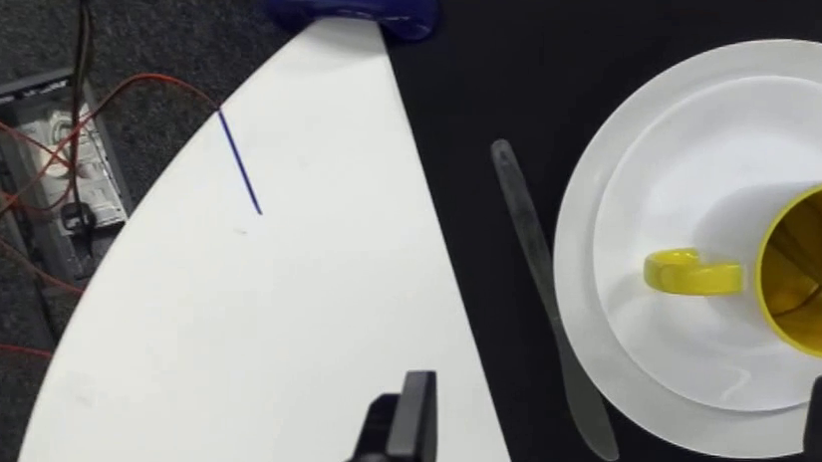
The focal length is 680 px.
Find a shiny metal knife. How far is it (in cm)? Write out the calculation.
Position in the image: (587, 407)
Edge pixels: (493, 142), (605, 460)
Size in pixels = sqrt((605 - 493)**2 + (460 - 142)**2) = 337 px
Real size ~ 21.5 cm
Distance from the camera = focal length * real size / size in pixels = 680 * 21.5 / 337 = 43.4 cm
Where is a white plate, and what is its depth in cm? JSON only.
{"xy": [741, 435], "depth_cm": 41.4}
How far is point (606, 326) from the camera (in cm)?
40.5
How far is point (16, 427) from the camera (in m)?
1.225
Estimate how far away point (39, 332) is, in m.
1.190
